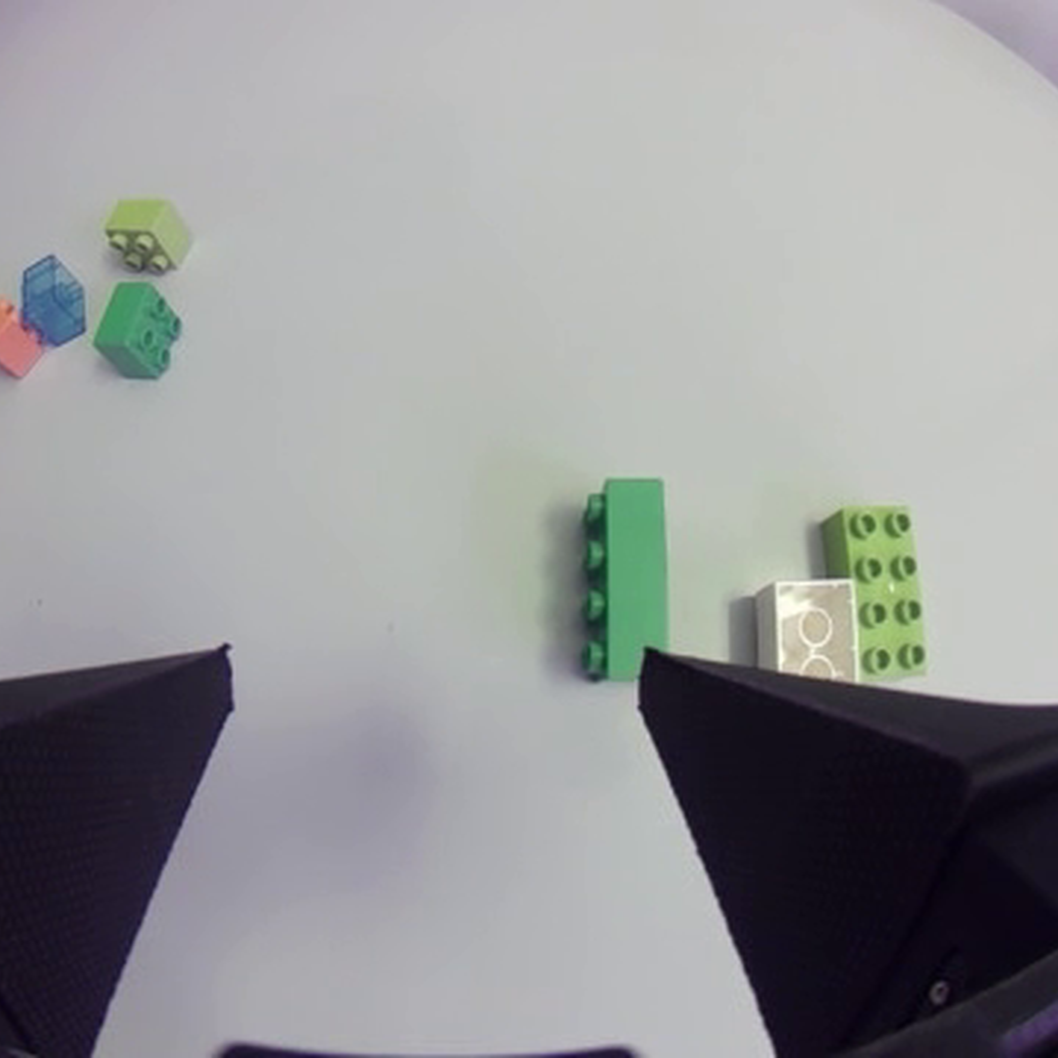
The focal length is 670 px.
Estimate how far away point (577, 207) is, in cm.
27.8
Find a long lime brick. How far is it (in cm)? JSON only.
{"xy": [883, 577], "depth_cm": 19.6}
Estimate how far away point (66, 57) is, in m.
0.389
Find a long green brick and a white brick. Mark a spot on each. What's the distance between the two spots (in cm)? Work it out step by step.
Long green brick: at (633, 574), depth ≈ 19.5 cm
White brick: at (809, 624), depth ≈ 19.6 cm
Offset across the image ≈ 6.7 cm
Depth offset = 19.6 − 19.5 = 0.1 cm
Straight-line distance = √(offset across the image² + depth offset²) = √(6.7² + 0.1²) = 6.7 cm
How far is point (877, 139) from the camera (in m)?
0.284
